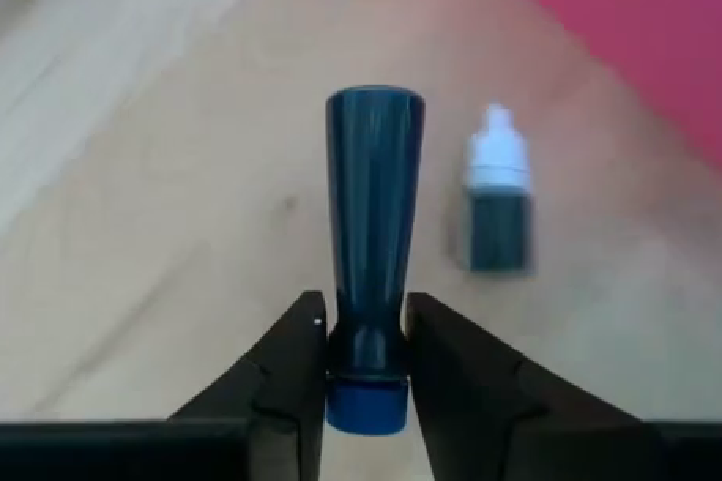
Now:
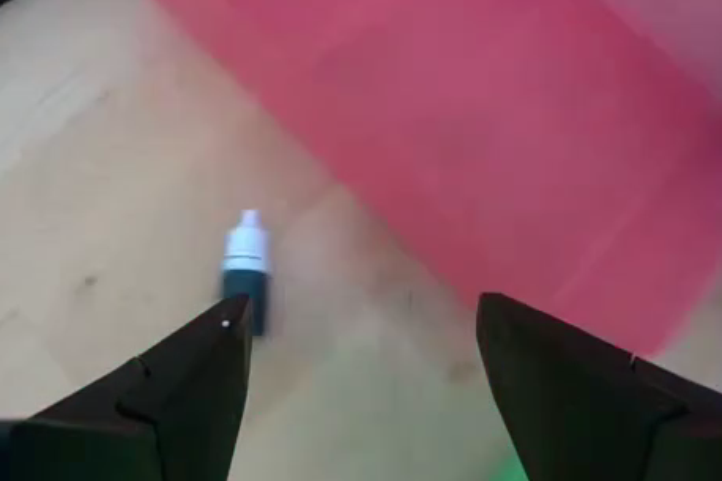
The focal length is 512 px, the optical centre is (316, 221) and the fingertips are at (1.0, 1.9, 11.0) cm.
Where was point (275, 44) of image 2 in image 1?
out of view
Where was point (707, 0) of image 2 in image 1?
out of view
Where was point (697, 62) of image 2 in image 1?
out of view
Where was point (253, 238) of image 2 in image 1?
[507, 151]
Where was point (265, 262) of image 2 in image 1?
[524, 179]
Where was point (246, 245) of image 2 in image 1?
[499, 159]
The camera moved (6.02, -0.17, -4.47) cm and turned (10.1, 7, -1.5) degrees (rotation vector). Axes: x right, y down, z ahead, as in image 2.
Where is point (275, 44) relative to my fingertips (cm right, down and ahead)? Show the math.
Same point in image 1: out of view, so can't triangulate
Depth ≈ 23.3 cm
Right of the camera = (x − centre x) × depth ÷ focal length = (275 − 316) × 23.3 ÷ 512 = -1.9 cm
Down from the camera = (y − centre y) × depth ÷ focal length = (44 − 221) × 23.3 ÷ 512 = -8.1 cm
From the fingertips = (right, down, depth) − fingertips = (-1.9, -8.1, 23.3) − (1.0, 1.9, 11.0) = (-2.9, -10.0, 12.3) cm
Would closing now pinch that exact spot? no
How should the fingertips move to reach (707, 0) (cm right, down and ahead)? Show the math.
Same point in image 1: out of view, so can't triangulate
Depth ≈ 22.4 cm
Right of the camera ≈ 17.3 cm
Down from the camera ≈ -9.8 cm
From the fingertips = (right, down, depth) − fingertips = (17.3, -9.8, 22.4) − (1.0, 1.9, 11.0) = (16.3, -11.7, 11.4) cm
Would closing now pinch that exact spot? no
